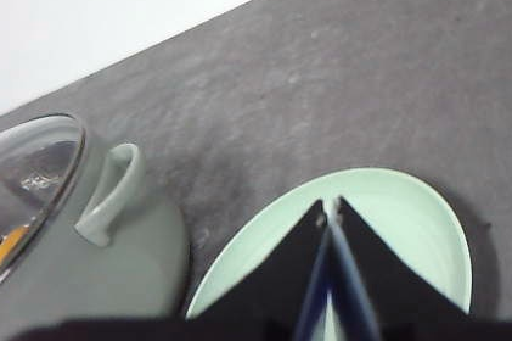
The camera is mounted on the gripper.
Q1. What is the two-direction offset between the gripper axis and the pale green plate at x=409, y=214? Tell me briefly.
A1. Shift 53 mm to the right and 126 mm down.

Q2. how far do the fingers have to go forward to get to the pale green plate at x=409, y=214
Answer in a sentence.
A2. Moving straight along its axis, the tool tip reaches the level of the pale green plate after 198 mm.

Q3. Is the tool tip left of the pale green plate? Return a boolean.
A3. True

